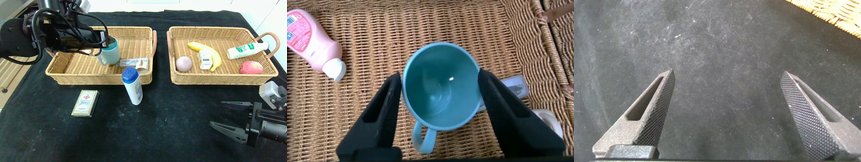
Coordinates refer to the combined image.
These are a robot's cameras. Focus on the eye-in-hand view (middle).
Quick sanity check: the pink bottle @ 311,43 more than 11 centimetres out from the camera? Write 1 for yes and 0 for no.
1
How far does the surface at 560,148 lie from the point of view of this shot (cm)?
6.1 centimetres or so.
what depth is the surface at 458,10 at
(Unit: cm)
The surface at 458,10 sits about 27.0 centimetres away.
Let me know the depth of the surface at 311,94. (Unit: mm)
Estimated at 217 millimetres.
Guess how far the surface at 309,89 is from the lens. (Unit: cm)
Roughly 21.8 centimetres from the viewpoint.
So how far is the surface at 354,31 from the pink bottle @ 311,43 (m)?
approx 0.065 metres
